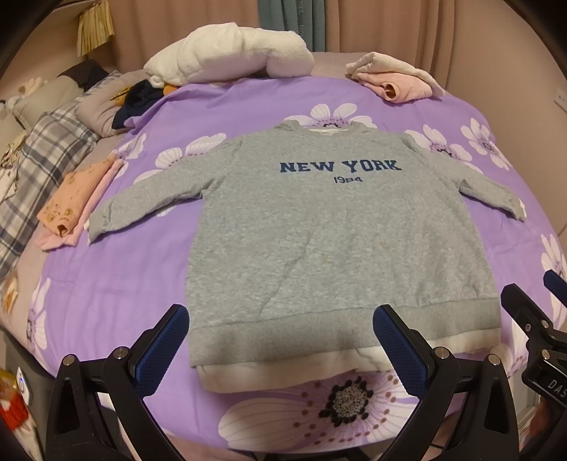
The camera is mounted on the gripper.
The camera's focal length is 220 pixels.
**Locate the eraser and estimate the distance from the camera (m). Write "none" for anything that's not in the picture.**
none

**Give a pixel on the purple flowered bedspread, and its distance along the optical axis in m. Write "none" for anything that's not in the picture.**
<106, 284>, 0.235 m

